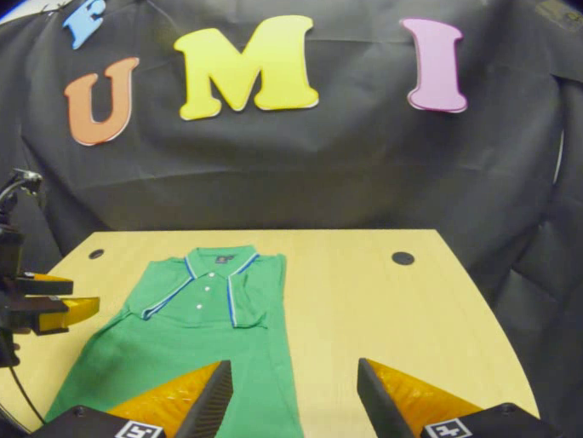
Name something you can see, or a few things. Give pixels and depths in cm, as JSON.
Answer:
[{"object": "light wood-grain table", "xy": [392, 316], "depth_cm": 42.3}]

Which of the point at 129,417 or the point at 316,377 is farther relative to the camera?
the point at 316,377

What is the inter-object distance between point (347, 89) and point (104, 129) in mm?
709

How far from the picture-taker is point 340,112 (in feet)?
1.971

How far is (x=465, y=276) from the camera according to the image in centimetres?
49.8

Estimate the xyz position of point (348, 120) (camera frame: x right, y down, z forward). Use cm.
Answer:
(13.5, -27.1, 60.8)

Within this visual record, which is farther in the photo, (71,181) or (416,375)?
(71,181)

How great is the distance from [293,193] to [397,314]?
432mm

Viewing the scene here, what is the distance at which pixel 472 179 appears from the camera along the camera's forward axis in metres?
0.612

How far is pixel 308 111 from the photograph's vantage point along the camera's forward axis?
0.612m

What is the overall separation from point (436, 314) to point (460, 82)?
615mm

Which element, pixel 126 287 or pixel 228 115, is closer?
pixel 126 287

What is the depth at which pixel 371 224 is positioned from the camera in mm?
732

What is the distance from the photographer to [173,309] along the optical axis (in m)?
0.464

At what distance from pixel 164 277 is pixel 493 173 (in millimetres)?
897

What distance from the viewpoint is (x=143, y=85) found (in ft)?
1.965

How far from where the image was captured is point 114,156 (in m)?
0.693

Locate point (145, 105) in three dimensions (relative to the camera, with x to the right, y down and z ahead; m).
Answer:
(-0.404, -0.377, 0.628)
